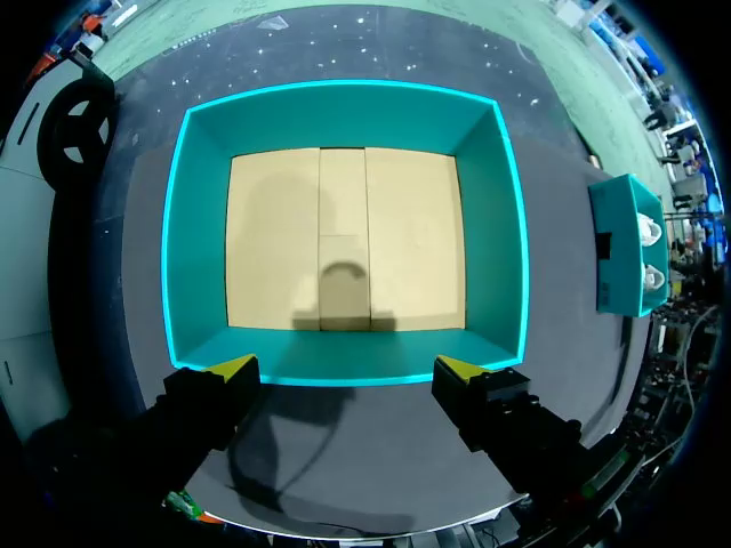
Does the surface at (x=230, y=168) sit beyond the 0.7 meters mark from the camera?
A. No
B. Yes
A.

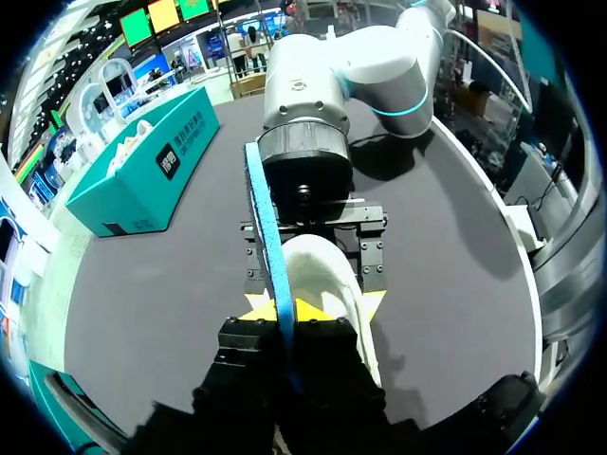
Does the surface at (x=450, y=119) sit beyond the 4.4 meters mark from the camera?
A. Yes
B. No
B.

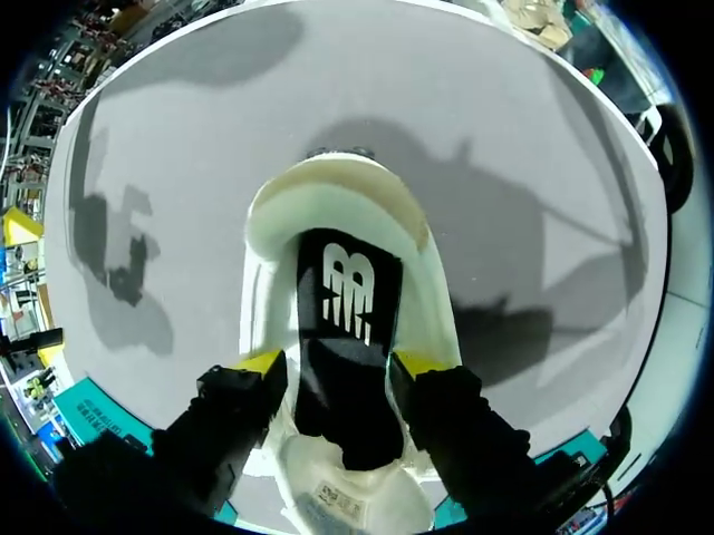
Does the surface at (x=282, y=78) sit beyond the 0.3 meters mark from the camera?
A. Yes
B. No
B.

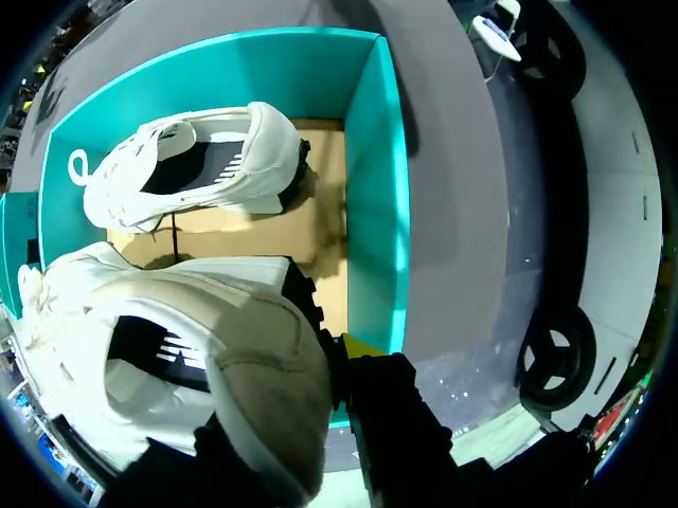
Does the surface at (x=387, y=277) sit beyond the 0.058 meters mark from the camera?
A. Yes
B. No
A.

